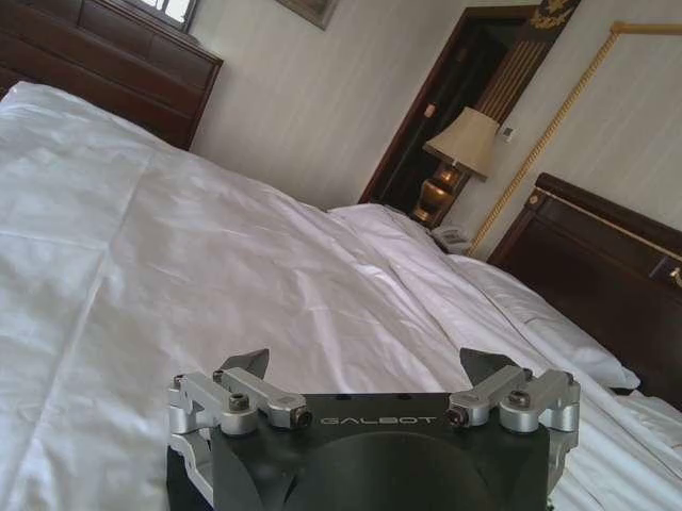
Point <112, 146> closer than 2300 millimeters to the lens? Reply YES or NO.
YES
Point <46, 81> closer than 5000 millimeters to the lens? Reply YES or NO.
YES
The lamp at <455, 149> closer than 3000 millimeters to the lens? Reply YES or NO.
YES
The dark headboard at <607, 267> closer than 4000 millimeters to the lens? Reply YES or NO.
YES
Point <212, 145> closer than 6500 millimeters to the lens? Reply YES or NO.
YES
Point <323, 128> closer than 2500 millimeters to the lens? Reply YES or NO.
NO
